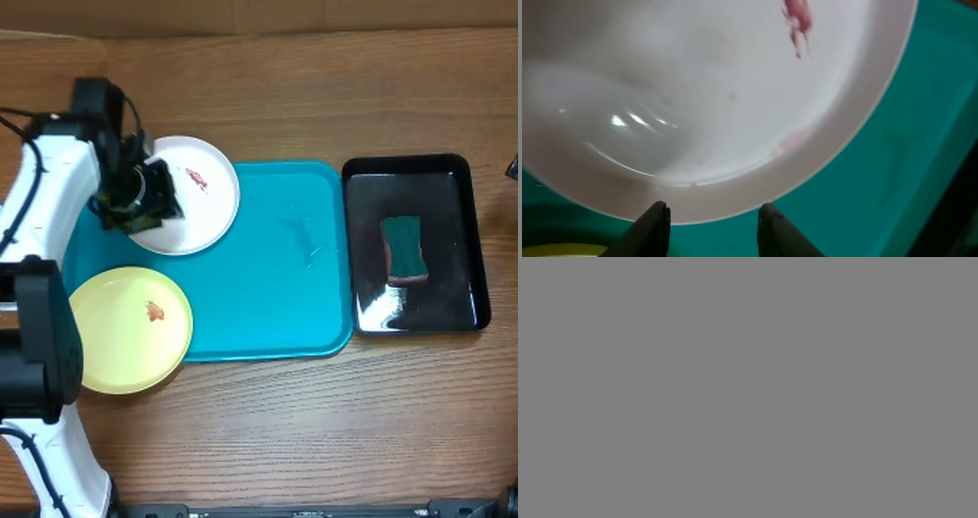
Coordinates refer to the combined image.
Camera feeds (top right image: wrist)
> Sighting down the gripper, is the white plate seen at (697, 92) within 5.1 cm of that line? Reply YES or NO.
YES
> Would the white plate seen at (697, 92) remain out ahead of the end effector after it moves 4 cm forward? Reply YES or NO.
YES
